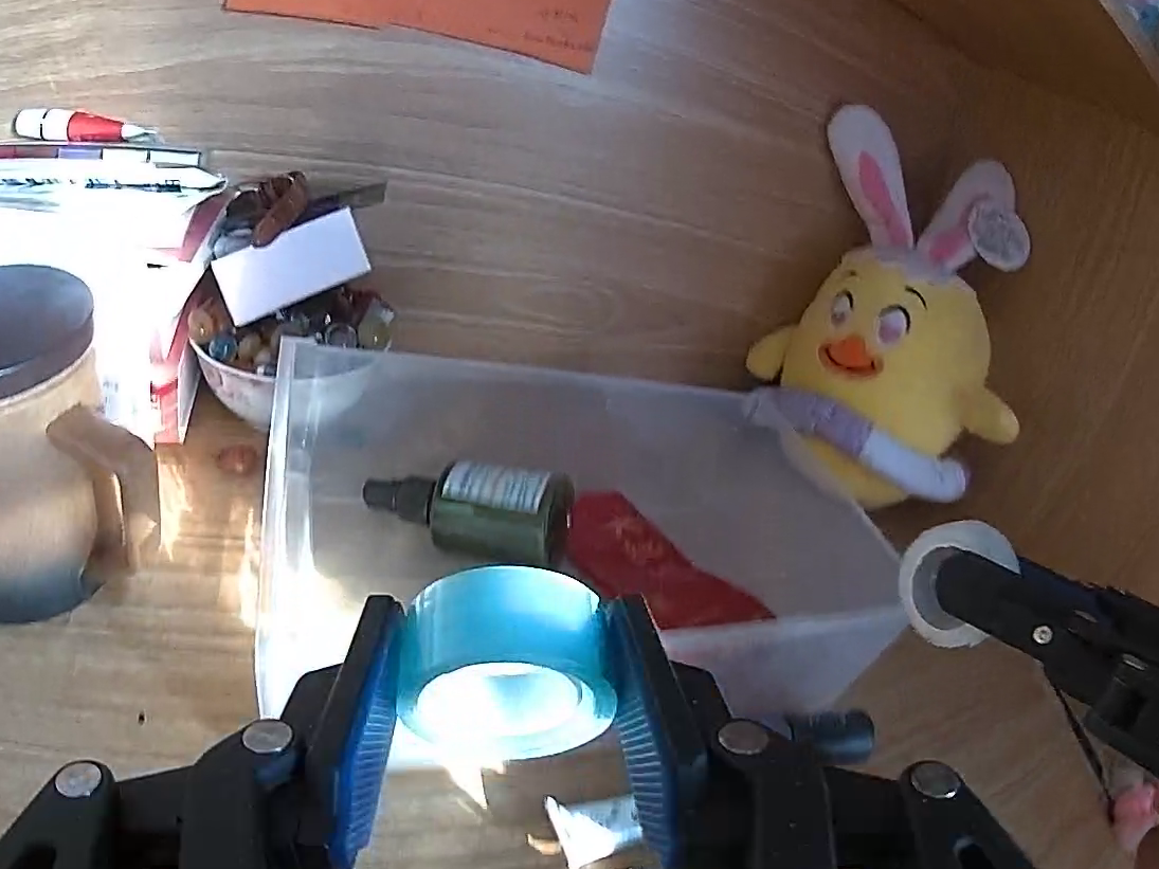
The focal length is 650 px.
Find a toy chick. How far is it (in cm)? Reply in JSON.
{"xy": [881, 370], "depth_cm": 35.7}
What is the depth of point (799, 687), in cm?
24.0
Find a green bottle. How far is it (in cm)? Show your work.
Position in the image: (482, 508)
Endpoints: (459, 551), (473, 463)
Span in pixels = √((473 - 459)² + (551 - 463)²) = 89 px
Real span ≈ 3.8 cm
Distance from the camera = focal length × real span / span in pixels = 650 × 3.8 / 89 = 27.8 cm
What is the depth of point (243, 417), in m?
0.31
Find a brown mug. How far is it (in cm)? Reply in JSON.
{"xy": [34, 494], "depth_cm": 16.9}
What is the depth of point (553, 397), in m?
0.31
